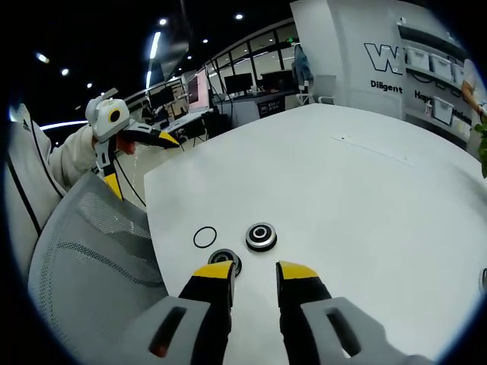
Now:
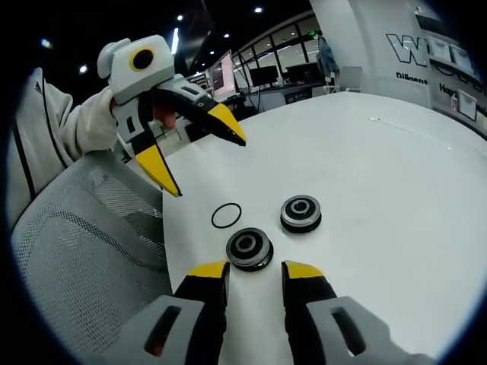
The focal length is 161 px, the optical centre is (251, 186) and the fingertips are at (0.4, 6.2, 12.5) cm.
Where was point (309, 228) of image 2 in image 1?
[268, 248]
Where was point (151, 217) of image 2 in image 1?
[140, 238]
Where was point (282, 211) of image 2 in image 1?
[247, 235]
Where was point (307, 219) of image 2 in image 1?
[265, 241]
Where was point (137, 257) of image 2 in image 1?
[132, 274]
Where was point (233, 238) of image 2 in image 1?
[211, 257]
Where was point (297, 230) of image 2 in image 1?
[259, 250]
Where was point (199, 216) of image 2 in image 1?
[183, 237]
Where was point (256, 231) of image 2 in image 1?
[229, 251]
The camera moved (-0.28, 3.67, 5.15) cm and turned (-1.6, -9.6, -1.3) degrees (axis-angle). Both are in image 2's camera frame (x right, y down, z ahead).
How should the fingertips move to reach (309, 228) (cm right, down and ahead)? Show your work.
Match in image 1: (268, 248)
Lens distortion: too large to triangulate
Depth by eye ≈ 14.6 cm
Right of the camera ≈ 5.7 cm
Down from the camera ≈ 4.1 cm
Offset = (right, down, depth) − fingertips = (5.7, 4.1, 14.6) − (0.4, 6.2, 12.5) = (5.3, -2.1, 2.1) cm
Would closing now pinch that exact spot? no
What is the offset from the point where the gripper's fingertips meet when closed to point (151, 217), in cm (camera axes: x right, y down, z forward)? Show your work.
Match in image 1: (140, 238)
Lens distortion: too large to triangulate
Depth by eye ≈ 26.3 cm
Right of the camera ≈ -19.0 cm
Down from the camera ≈ 5.8 cm
Offset = (right, down, depth) − fingertips = (-19.0, 5.8, 26.3) − (0.4, 6.2, 12.5) = (-19.4, -0.4, 13.8) cm
Would closing now pinch that exact spot? no
